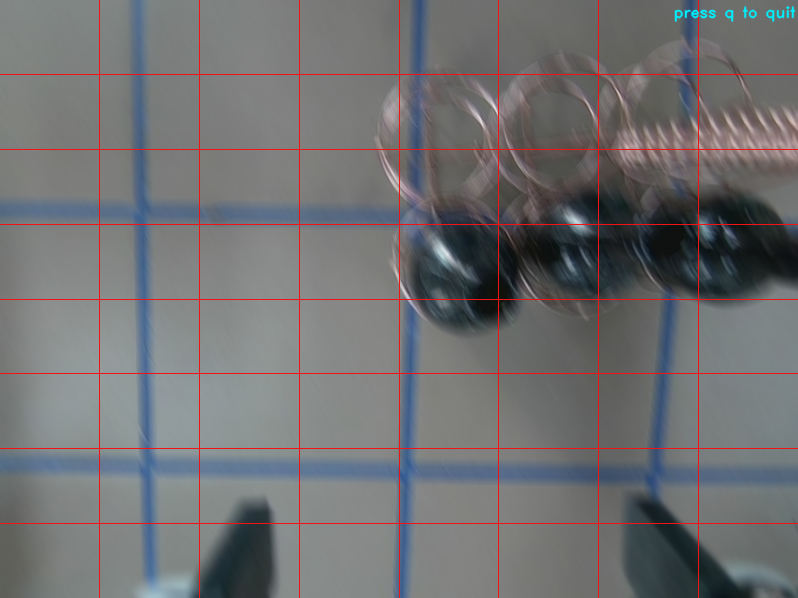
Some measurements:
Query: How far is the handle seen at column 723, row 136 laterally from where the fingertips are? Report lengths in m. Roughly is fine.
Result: 0.10 right
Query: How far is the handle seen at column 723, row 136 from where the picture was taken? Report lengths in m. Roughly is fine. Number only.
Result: 0.20
